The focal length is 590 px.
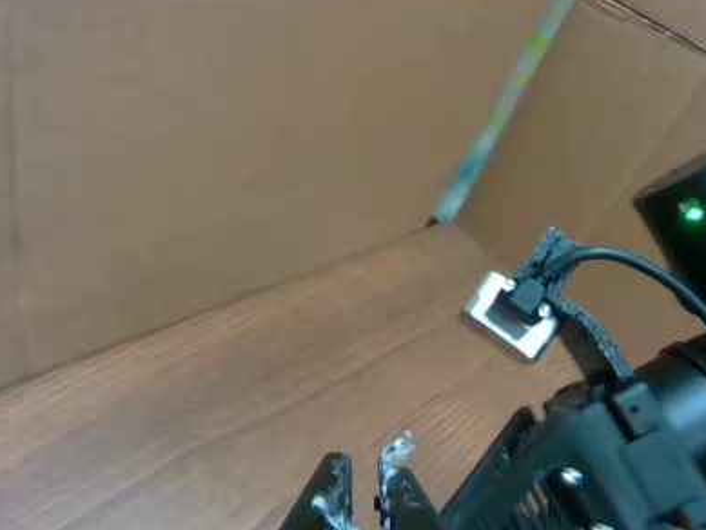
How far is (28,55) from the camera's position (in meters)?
0.413

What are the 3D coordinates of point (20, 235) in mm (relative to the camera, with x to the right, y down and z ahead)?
(-280, -25, 505)

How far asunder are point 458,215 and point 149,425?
26.87 inches

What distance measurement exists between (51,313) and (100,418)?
11.9cm

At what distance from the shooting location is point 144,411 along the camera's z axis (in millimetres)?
629

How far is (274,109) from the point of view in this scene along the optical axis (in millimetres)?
611

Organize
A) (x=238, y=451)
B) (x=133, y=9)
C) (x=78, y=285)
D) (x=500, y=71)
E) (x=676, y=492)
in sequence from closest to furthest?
(x=676, y=492)
(x=133, y=9)
(x=78, y=285)
(x=238, y=451)
(x=500, y=71)

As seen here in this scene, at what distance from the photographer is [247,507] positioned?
0.585 metres

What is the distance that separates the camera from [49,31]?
1.353 feet

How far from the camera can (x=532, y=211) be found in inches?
38.76

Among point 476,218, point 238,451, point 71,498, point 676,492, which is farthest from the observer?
point 476,218

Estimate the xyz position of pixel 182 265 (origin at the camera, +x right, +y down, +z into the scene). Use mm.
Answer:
(-192, 1, 672)

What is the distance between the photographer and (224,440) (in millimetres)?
633

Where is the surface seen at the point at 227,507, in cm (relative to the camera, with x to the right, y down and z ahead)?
(-12.3, 24.0, 58.0)

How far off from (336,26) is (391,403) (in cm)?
44.2

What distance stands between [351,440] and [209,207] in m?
0.308

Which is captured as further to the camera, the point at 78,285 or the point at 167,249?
the point at 167,249

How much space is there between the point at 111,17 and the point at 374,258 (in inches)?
22.84

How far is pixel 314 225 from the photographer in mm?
805

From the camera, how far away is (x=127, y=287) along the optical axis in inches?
24.95

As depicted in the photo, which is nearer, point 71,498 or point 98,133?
point 98,133

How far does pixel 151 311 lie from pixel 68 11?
0.358 metres

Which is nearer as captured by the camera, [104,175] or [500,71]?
[104,175]
